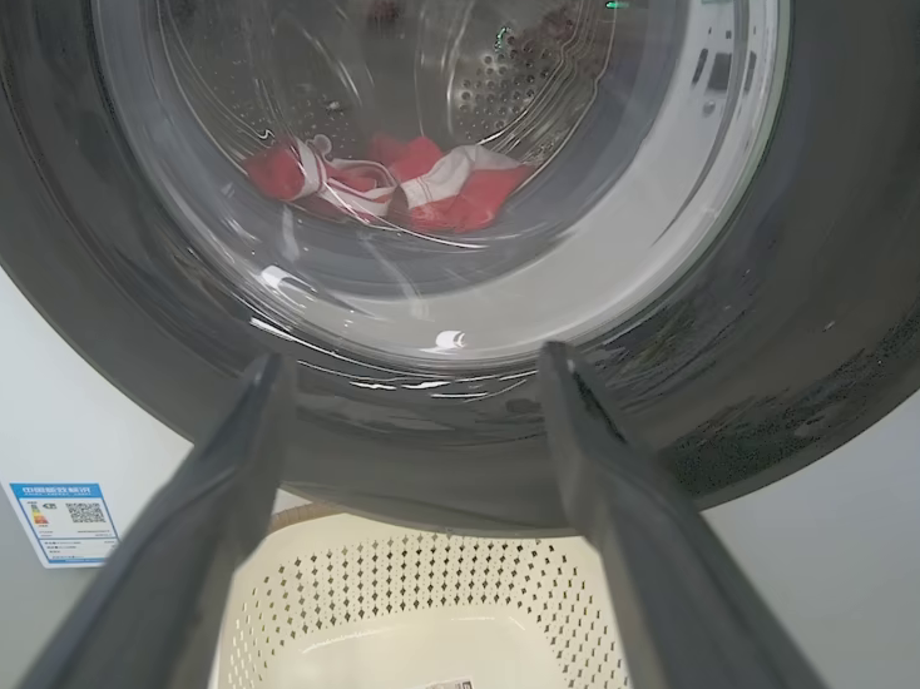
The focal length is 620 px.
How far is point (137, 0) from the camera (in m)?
0.300
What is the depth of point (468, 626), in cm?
50.6
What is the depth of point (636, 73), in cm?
35.1
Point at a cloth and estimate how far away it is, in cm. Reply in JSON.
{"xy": [438, 189], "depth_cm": 43.5}
